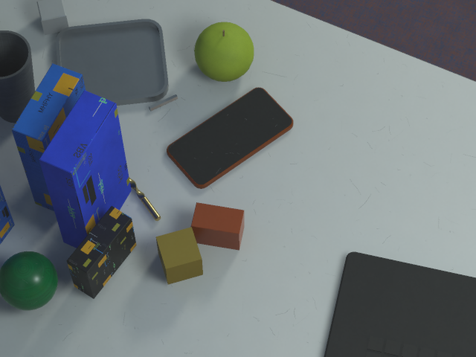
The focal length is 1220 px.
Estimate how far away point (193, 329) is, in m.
1.373
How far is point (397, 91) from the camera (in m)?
1.529
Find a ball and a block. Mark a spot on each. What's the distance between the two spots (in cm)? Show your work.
Ball: pixel (27, 280), depth: about 133.5 cm
Block: pixel (52, 15), depth: about 155.0 cm
Gap across the image: about 32.0 cm
Depth gap = 155.0 - 133.5 = 21.5 cm
Straight-line distance = sqrt(gap across the image^2 + depth gap^2) = sqrt(32.0^2 + 21.5^2) = 38.6 cm
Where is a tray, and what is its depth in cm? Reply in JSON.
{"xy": [117, 59], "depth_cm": 155.2}
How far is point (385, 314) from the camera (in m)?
1.368
